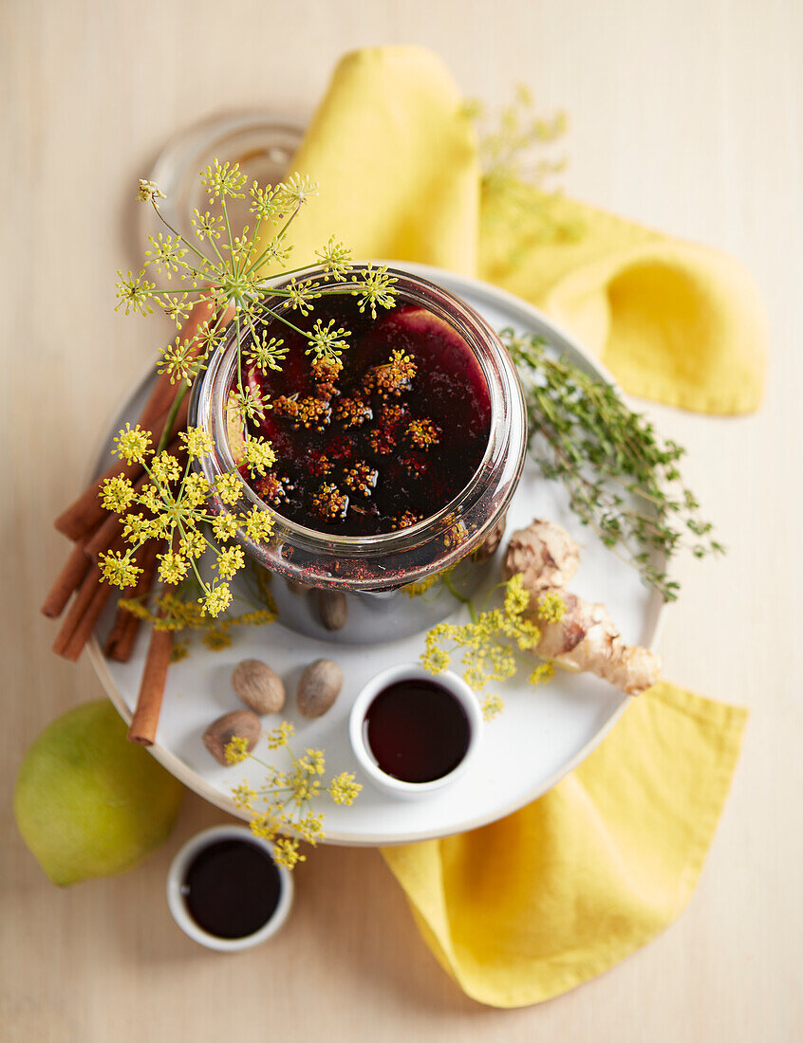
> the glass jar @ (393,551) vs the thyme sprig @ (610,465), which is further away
the thyme sprig
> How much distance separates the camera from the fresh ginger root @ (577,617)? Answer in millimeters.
532 mm
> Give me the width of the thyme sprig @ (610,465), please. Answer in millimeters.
47 mm
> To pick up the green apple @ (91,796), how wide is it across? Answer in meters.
0.077 m
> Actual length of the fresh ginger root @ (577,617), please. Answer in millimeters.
85 mm
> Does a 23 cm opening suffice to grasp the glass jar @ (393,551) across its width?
yes
